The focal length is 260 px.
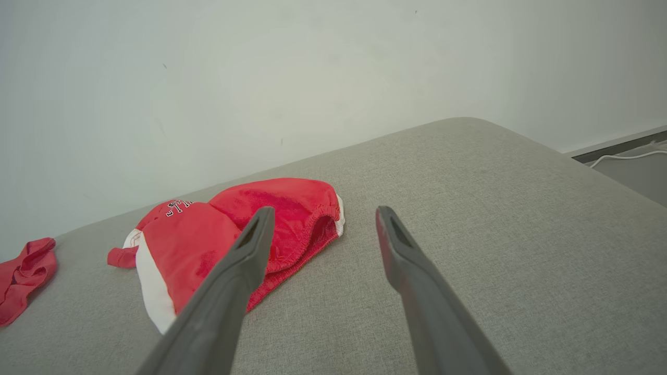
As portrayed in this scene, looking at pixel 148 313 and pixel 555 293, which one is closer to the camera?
pixel 555 293

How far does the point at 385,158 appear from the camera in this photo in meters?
0.427

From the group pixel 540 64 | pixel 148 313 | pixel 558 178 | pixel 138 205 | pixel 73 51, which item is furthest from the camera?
pixel 138 205

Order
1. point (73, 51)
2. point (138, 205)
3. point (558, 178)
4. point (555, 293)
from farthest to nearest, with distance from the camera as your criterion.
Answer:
point (138, 205), point (73, 51), point (558, 178), point (555, 293)

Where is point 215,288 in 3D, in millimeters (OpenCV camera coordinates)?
(-32, 29, 71)

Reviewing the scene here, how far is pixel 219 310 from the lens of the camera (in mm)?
66

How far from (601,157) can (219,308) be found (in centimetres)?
120.7

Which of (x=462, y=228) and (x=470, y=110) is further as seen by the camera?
(x=470, y=110)

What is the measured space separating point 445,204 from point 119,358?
1.243 ft

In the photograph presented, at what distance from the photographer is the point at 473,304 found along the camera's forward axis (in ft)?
0.699

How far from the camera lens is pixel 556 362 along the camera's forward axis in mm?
173

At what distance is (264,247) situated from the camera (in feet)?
0.300

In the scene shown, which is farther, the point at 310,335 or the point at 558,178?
the point at 558,178

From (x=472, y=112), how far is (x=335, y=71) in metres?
0.390

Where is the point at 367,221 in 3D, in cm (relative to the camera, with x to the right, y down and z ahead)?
(4.3, 4.2, 30.5)

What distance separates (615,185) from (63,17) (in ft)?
3.189

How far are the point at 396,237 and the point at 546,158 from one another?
38.2 centimetres

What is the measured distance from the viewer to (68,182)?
2.163 feet

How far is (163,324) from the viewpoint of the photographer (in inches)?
9.41

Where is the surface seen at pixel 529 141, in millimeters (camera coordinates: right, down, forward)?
(322, -72, 406)

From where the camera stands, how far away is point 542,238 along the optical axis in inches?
9.56

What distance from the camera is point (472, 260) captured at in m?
0.241

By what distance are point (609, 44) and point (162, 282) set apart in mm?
1103
